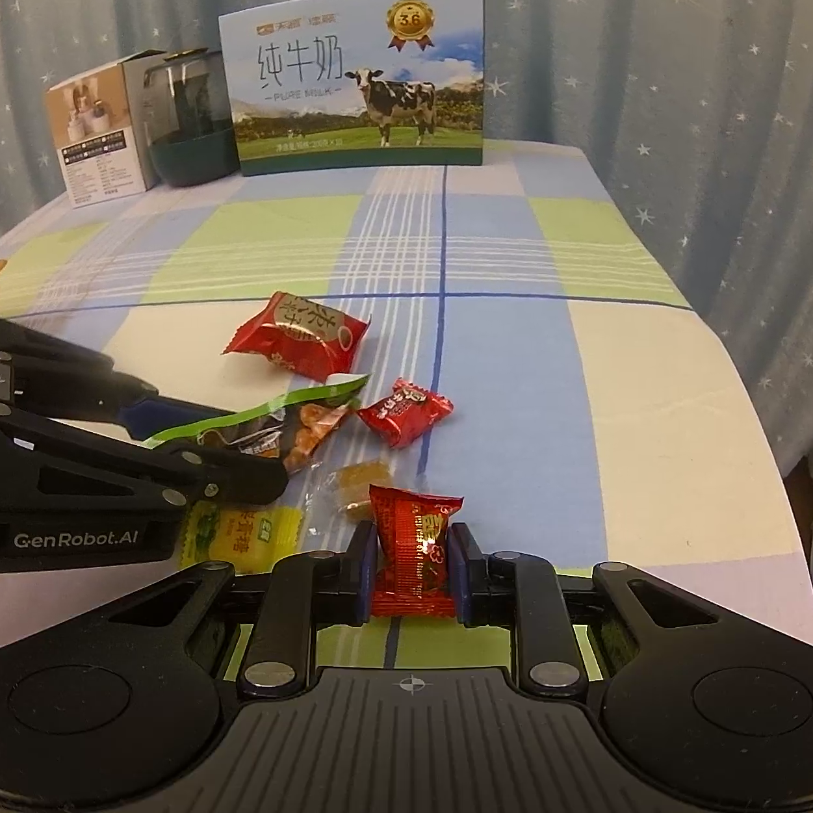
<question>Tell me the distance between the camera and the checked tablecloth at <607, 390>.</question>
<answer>Approximately 23.1 cm</answer>
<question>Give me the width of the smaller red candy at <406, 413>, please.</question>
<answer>Approximately 2.3 cm</answer>
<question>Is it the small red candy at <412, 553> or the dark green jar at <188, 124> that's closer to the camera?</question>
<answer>The small red candy</answer>
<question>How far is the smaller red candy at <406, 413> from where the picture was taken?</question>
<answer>Approximately 20.5 cm</answer>
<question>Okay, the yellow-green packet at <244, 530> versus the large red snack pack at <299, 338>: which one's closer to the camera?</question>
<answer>The yellow-green packet</answer>
